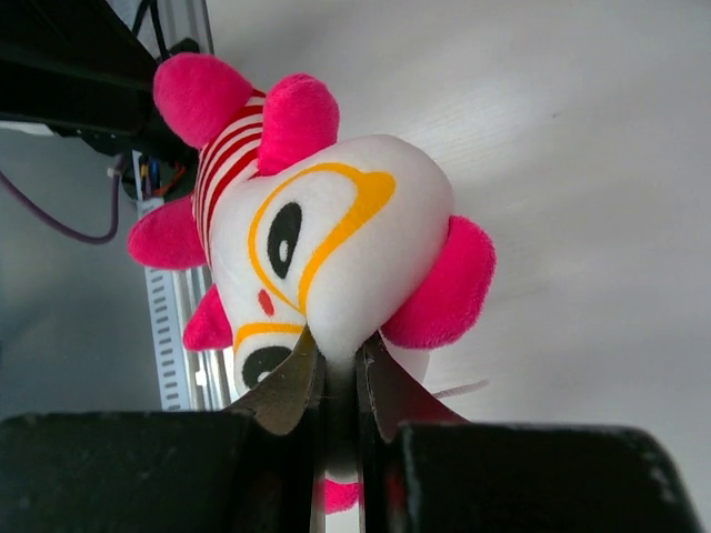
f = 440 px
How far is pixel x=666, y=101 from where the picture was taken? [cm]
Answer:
The range from the camera to pixel x=666, y=101 is 26.2 centimetres.
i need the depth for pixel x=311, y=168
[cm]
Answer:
From the viewpoint of this photo, pixel x=311, y=168 is 13.7 centimetres away.
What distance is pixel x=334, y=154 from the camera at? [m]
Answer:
Pixel x=334, y=154 is at a depth of 0.135 metres.
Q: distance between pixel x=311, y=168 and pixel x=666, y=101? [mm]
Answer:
Taking depth into account, pixel x=311, y=168 and pixel x=666, y=101 are 248 millimetres apart.
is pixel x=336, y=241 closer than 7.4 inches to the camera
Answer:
yes
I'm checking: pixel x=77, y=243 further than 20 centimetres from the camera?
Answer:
yes
